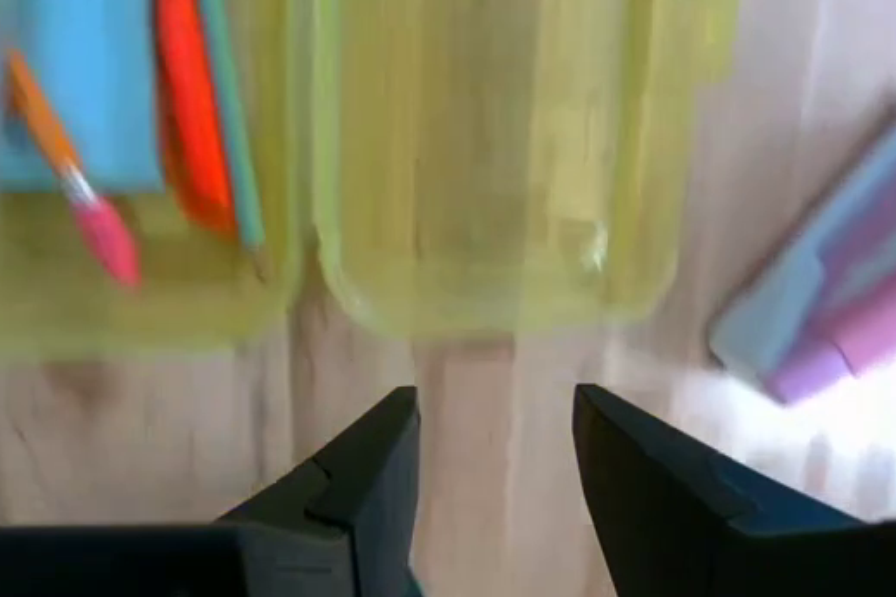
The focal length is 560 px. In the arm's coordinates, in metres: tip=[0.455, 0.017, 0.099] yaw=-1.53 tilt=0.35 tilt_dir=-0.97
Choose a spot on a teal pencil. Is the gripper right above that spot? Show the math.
Teal pencil: pixel (218, 28)
Where the gripper would land: (399, 319)
Gap right in the picture ≈ -0.054 m
Gap up in the picture ≈ 0.090 m
Picture right, in the arm's axes = (cos(yaw), sin(yaw)) = (cos(-1.53), sin(-1.53)) = (0.041, -0.999)
Picture up, in the arm's axes = (-sin(yaw), cos(yaw)) = (0.999, 0.041)
Move = gap right × picture right + gap up × picture up = -0.054 × (0.041, -0.999) + 0.090 × (0.999, 0.041) = (0.088, 0.058) m
Goal = tip + move = (0.455, 0.017) + (0.088, 0.058) = (0.543, 0.075) m
Distance to move = √(0.088² + 0.058²) = 0.105 m
Lined up (within 0.02 m)? 0.105 ≥ 0.02, so no
